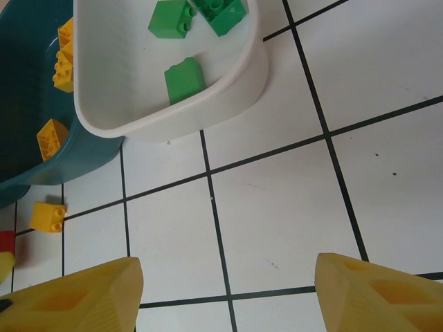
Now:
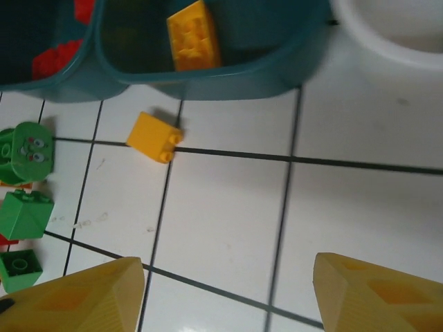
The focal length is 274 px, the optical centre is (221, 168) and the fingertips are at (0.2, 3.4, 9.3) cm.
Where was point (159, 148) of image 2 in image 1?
[49, 222]
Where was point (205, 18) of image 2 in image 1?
[55, 129]
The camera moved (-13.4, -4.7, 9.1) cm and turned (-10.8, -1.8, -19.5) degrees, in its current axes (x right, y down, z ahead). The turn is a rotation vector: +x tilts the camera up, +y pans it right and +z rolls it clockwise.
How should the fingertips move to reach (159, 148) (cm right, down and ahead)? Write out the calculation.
Same point in image 1: (49, 222)
Lens distortion: small
Without the rotation = (49, 222) rotated by (10.8, 1.8, 19.5) degrees = (61, 113)
Disparity in x = 61 - 159 = -98 px
Pixels from centre = 61 - 221 = -160 px
Depth = (focal length * move right - pixels from centre * move ahead) / disparity = (274 * (-13.4) - (-160) * 9.1) / (-98) = (-3671.6 - (-1456)) / (-98) = -2215.6 / (-98) = 22.6 cm
Right of the camera = (x - centre x) * depth / focal length = (159 - 221) * 22.6 / 274 = -5.1 cm
Down from the camera = (y - centre y) * depth / focal length = (148 - 168) * 22.6 / 274 = -1.6 cm
Offset = (right, down, depth) - fingertips = (-5.1, -1.6, 22.6) - (0.2, 3.4, 9.3) = (-5.3, -5.0, 13.3) cm
Between the fingers? no
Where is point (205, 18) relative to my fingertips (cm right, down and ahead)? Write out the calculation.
Same point in image 1: (55, 129)
Lens distortion: small
Without the rotation = (55, 129) rotated by (10.8, 1.8, 19.5) degrees = (88, 21)
Disparity in x = 88 - 205 = -117 px
Pixels from centre = 88 - 221 = -133 px
Depth = (focal length * move right - pixels from centre * move ahead) / disparity = (274 * (-13.4) - (-133) * 9.1) / (-117) = (-3671.6 - (-1210.3)) / (-117) = -2461.3 / (-117) = 21.0 cm
Right of the camera ~ -1.2 cm
Down from the camera ~ -11.7 cm
Offset = (right, down, depth) - fingertips = (-1.2, -11.7, 21.0) - (0.2, 3.4, 9.3) = (-1.4, -15.1, 11.7) cm
Between the fingers? no
